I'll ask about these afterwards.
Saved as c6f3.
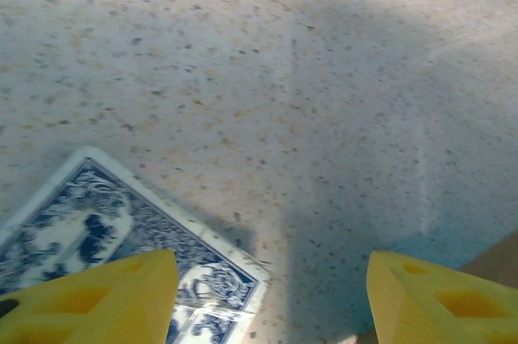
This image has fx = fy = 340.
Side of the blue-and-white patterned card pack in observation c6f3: left.
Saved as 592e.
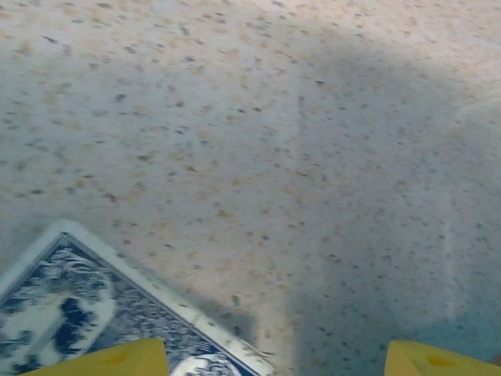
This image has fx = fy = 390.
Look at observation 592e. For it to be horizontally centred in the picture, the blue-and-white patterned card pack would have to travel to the right.
